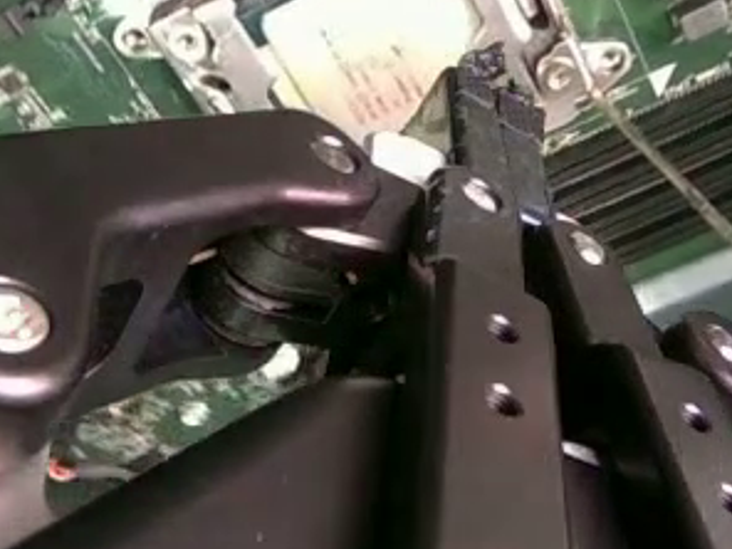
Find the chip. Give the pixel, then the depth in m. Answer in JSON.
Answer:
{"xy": [354, 53], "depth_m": 0.214}

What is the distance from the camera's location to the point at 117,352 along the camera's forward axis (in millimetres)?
99

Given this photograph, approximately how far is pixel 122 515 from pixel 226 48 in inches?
6.30

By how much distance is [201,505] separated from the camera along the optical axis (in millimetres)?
73

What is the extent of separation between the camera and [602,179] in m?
0.238

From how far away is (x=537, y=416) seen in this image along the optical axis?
87 mm

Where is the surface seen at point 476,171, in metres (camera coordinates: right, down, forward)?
(0.015, -0.014, 0.134)

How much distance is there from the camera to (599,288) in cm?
12.0

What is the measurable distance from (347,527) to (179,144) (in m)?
0.045

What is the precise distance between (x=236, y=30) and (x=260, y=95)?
16 millimetres

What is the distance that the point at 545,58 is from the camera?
0.217 meters

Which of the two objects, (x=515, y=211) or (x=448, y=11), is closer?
(x=515, y=211)

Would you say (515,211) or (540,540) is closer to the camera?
(540,540)

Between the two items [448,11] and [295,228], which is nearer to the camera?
[295,228]

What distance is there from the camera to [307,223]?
10.9 cm

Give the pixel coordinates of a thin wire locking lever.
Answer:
(673, 179)

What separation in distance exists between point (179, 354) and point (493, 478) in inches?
1.73

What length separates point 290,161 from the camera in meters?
0.109

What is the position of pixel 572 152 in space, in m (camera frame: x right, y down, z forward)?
(0.050, -0.030, 0.235)
